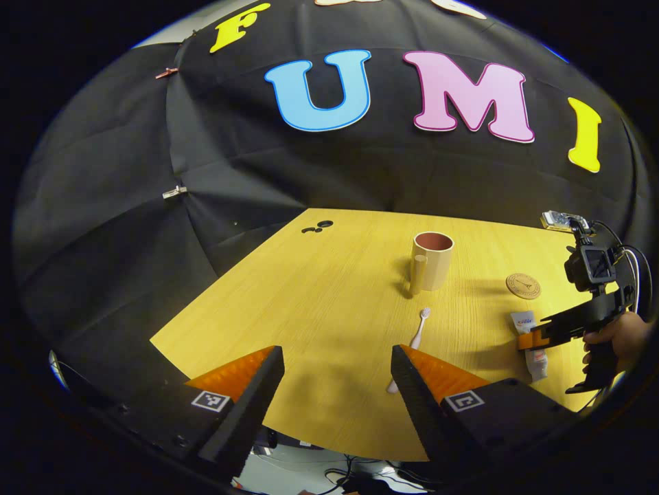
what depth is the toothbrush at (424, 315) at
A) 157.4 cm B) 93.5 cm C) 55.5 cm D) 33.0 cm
D
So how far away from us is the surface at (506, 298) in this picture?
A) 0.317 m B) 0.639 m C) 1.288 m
A
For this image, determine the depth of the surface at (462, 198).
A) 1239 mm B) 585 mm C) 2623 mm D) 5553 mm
B
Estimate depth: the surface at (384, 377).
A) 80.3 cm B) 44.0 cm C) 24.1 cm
C
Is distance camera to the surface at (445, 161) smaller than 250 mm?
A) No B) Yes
A
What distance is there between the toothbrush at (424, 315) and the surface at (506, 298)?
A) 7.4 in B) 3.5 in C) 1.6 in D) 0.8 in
A
